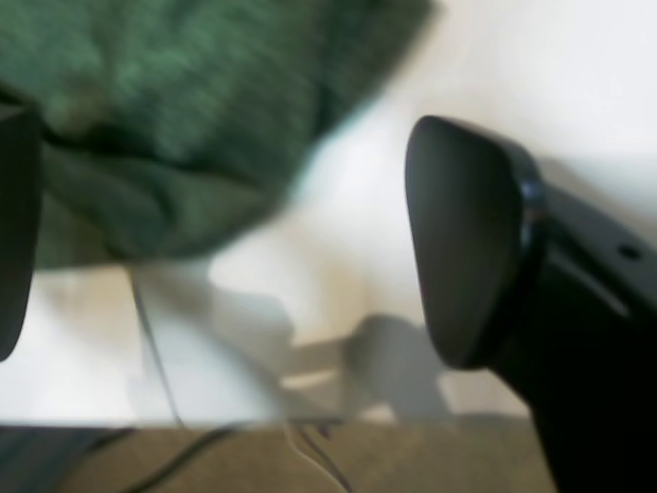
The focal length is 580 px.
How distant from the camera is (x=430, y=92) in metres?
0.121

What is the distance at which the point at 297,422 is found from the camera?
6.12 inches

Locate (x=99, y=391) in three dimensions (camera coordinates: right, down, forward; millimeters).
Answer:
(-68, 43, 166)

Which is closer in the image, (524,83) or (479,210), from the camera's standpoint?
(479,210)

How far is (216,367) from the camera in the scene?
0.154 m

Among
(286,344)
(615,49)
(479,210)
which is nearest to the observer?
(479,210)

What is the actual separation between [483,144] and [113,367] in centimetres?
12.3

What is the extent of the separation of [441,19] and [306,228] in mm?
52

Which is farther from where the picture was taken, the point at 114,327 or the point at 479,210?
the point at 114,327

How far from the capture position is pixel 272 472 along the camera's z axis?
1035mm

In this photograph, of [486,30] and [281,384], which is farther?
[281,384]

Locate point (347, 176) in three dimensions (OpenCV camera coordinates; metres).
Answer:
(0.003, -0.015, 0.129)

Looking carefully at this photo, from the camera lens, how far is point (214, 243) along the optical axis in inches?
5.49

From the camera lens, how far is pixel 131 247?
0.138m

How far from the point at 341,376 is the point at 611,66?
3.41 inches

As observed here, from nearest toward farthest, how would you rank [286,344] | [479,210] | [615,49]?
[479,210] < [615,49] < [286,344]

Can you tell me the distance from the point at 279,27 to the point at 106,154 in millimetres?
42

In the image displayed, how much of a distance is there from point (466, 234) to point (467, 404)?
0.225ft

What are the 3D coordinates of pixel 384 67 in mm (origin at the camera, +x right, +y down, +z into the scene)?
(11, -36, 118)

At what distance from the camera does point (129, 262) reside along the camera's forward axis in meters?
0.146

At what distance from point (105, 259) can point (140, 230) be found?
0.026 metres

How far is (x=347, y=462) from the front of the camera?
0.996 metres

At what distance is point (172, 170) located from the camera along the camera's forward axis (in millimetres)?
118
